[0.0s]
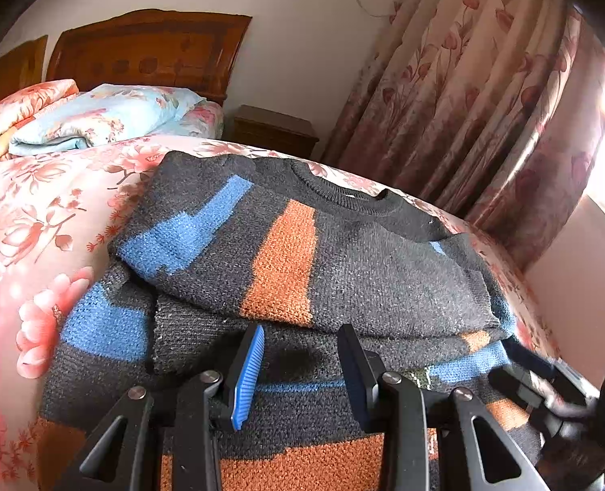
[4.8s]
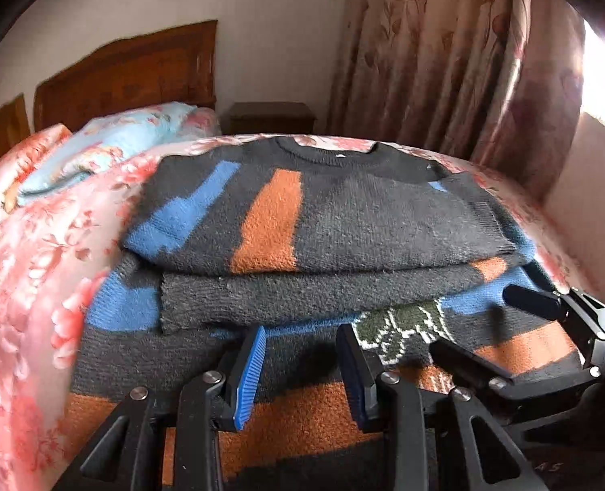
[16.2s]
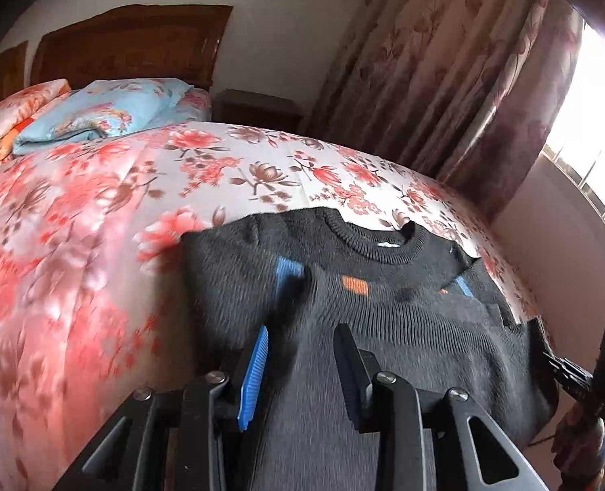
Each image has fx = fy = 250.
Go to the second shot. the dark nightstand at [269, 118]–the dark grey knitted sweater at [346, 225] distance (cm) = 128
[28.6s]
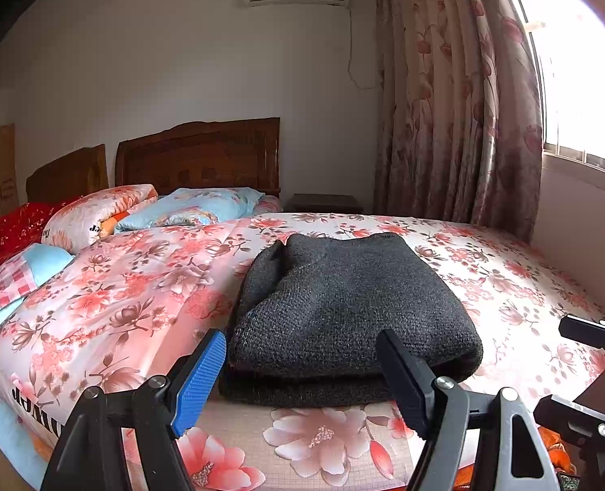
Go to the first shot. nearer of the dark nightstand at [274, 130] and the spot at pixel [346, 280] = spot at pixel [346, 280]
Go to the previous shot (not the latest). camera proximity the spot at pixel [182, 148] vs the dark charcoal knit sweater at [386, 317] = dark charcoal knit sweater at [386, 317]
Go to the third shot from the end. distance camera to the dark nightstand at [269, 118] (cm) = 124
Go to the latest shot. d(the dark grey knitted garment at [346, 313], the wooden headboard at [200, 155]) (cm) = 192
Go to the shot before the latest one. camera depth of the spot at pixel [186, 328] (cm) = 16
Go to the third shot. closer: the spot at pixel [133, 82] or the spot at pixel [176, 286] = spot at pixel [176, 286]
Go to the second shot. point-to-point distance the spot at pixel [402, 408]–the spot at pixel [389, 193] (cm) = 19
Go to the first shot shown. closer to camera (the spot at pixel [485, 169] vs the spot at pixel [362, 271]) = spot at pixel [362, 271]
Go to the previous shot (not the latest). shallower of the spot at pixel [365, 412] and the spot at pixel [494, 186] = spot at pixel [365, 412]
